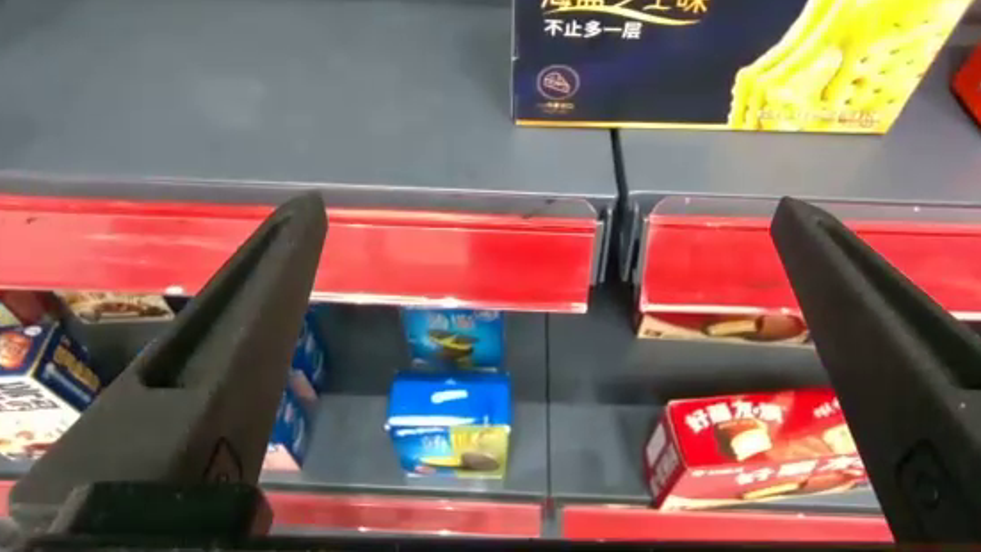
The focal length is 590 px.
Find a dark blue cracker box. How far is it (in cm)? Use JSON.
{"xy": [449, 408], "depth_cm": 45.2}
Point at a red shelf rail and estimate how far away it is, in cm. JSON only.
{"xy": [492, 260], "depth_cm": 22.9}
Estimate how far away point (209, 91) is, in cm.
26.5
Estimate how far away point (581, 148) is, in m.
0.24
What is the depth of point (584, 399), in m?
0.59
